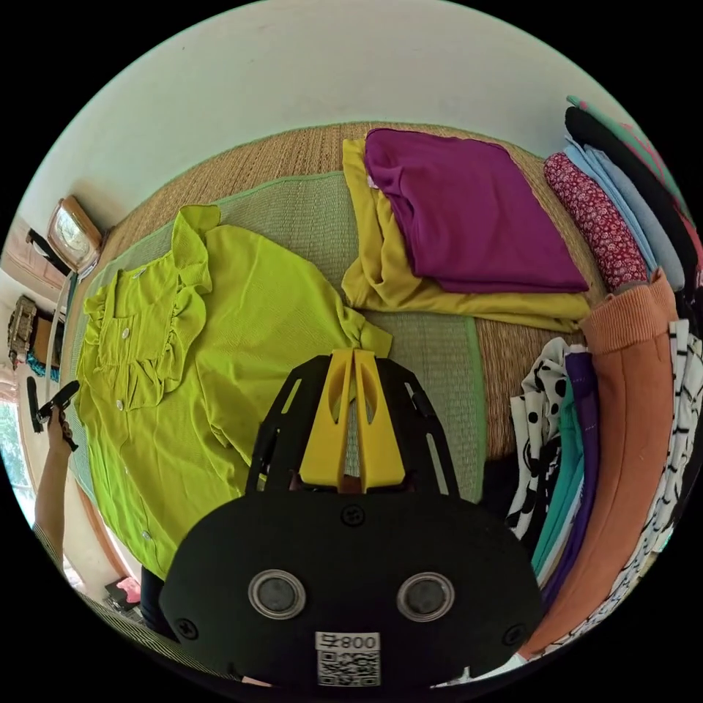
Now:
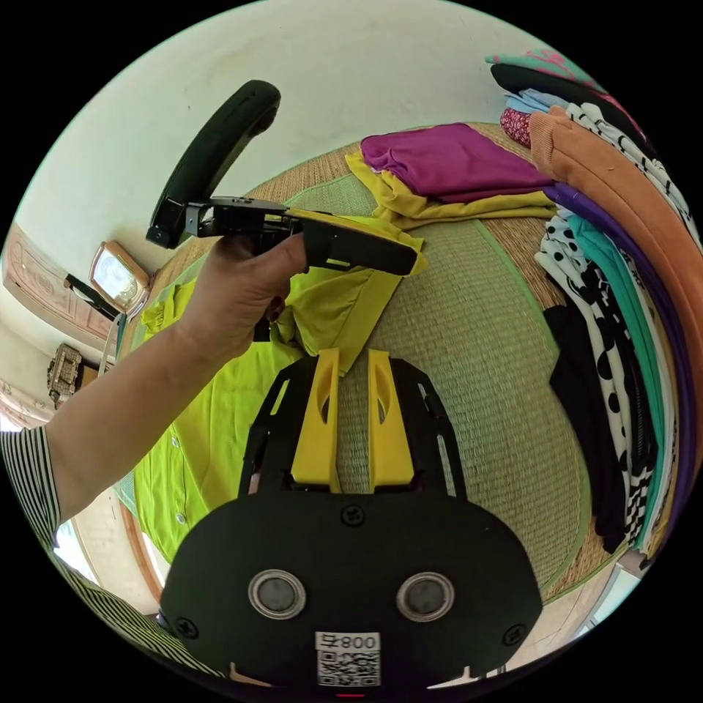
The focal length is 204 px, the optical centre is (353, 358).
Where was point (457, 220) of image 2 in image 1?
[447, 315]
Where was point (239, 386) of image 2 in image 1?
[181, 449]
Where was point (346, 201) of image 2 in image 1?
[321, 222]
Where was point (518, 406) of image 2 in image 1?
hidden
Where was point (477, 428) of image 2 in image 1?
hidden
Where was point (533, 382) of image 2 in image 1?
hidden
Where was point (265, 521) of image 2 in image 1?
on the gripper
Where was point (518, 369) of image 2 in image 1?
hidden
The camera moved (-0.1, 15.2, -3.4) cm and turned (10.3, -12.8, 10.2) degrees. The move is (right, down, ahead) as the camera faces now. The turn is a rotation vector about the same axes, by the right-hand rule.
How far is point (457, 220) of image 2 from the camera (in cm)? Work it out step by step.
Same point in image 1: (447, 315)
Lens distortion: too large to triangulate
Depth: about 21.7 cm
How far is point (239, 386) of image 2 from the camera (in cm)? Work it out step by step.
Same point in image 1: (181, 449)
Lens distortion: too large to triangulate
Depth: about 24.3 cm
